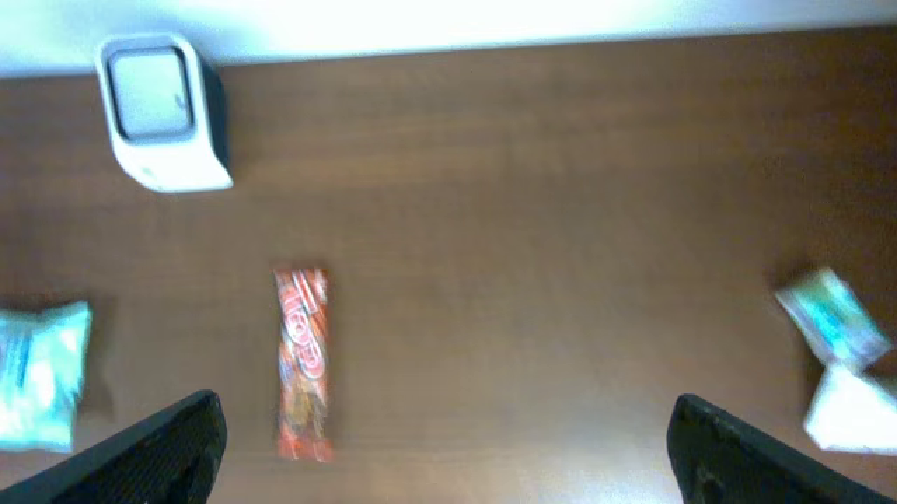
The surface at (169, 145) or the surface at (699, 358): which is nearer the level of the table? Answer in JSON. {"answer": "surface at (699, 358)"}
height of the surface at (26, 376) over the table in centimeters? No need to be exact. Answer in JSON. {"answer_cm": 4}
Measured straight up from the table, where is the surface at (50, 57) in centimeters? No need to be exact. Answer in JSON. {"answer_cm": 4}
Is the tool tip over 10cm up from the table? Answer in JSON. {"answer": true}
